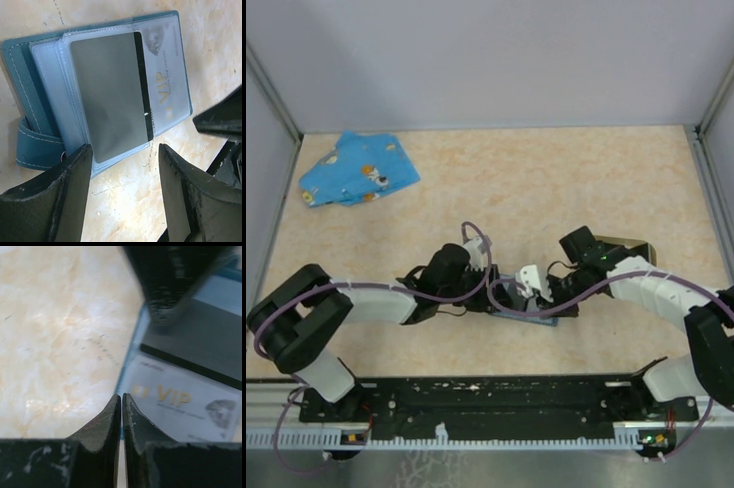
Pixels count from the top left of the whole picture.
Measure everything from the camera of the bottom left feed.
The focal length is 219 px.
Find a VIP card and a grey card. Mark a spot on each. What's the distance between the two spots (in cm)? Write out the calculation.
VIP card: pixel (186, 397), depth ≈ 16.7 cm
Grey card: pixel (211, 342), depth ≈ 16.4 cm
Gap in the image plane ≈ 4.6 cm
Depth gap = 16.7 − 16.4 = 0.3 cm
Total distance = √(gap in the image plane² + depth gap²) = √(4.6² + 0.3²) = 4.6 cm
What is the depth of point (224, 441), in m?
0.17
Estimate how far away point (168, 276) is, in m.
0.11
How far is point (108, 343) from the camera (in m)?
0.18
